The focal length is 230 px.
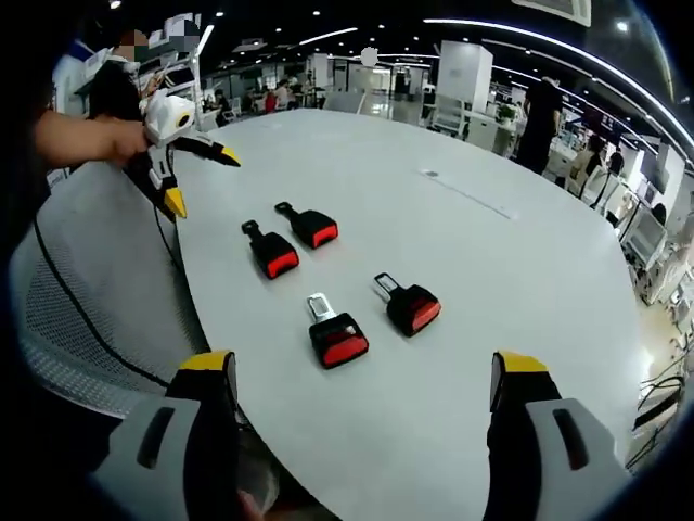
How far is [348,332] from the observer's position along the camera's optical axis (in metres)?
0.227

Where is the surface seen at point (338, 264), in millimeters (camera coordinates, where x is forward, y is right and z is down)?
(336, -22, 5)

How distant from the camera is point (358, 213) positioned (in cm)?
43.9

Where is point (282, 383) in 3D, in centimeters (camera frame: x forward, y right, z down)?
(20.6, -7.4, 12.7)

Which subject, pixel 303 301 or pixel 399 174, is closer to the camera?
pixel 303 301

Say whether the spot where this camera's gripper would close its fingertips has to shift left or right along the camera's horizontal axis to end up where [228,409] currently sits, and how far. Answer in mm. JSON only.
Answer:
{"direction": "left", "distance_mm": 52}

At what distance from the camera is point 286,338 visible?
24.6cm

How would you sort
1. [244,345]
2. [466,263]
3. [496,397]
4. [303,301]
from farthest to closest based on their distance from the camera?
[466,263] → [303,301] → [244,345] → [496,397]

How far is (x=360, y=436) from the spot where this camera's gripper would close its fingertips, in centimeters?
11.2

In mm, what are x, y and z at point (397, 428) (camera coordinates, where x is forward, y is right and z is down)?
(176, 42, 161)

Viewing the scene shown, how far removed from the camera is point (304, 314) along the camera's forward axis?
271 mm

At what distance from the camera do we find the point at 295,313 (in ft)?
0.892

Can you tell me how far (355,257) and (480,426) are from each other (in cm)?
28.5

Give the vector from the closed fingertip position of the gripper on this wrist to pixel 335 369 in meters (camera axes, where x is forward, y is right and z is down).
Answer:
(0.097, -0.023, 0.052)

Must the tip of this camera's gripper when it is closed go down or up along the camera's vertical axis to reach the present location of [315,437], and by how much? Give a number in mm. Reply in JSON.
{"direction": "down", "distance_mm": 104}

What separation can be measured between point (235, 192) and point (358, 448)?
22.49 inches

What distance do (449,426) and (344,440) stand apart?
0.345 ft

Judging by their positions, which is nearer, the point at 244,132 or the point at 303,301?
the point at 303,301

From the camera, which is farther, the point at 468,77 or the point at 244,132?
the point at 468,77

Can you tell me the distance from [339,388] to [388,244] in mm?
237

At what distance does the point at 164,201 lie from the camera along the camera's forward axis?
0.233 metres

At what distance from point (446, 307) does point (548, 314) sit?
19.7cm

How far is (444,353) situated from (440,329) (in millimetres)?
33

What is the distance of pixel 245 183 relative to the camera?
538 mm

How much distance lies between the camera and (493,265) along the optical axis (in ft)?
1.137

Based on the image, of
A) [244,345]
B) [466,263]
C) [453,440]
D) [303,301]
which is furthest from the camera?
[466,263]

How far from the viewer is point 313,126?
101.4cm
